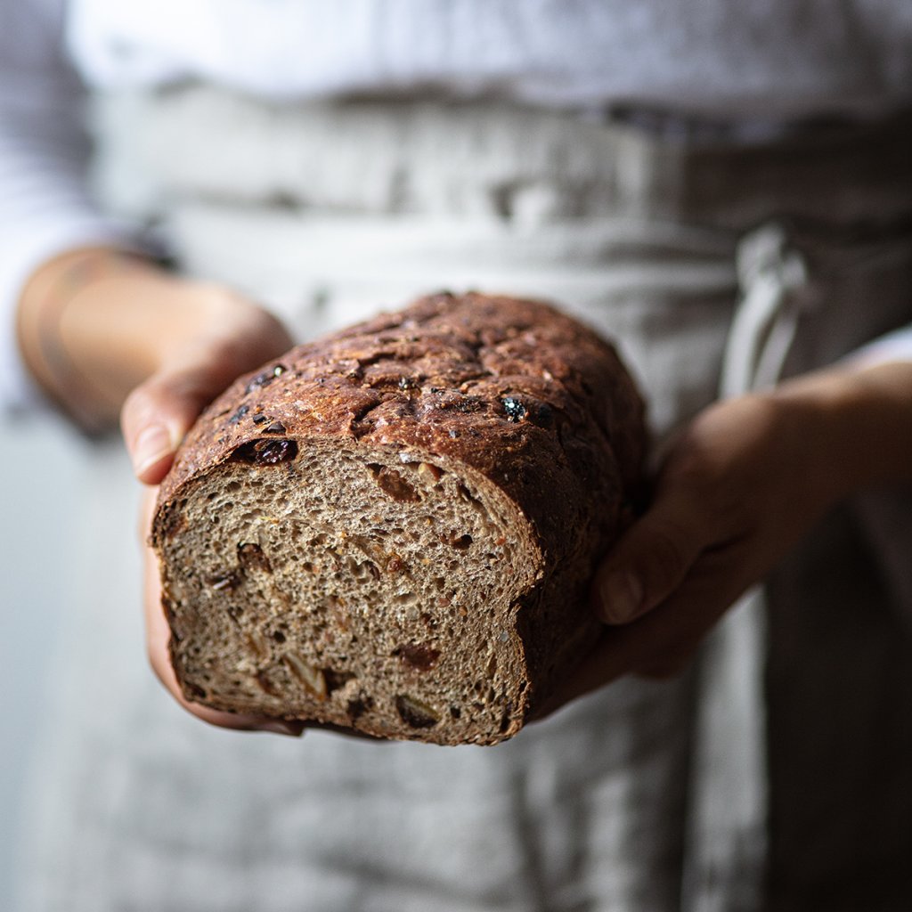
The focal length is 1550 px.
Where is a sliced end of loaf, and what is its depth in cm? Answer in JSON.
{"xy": [350, 590], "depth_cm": 43.7}
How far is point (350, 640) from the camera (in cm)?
44.6
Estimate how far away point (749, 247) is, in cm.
56.6
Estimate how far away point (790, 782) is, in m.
0.61
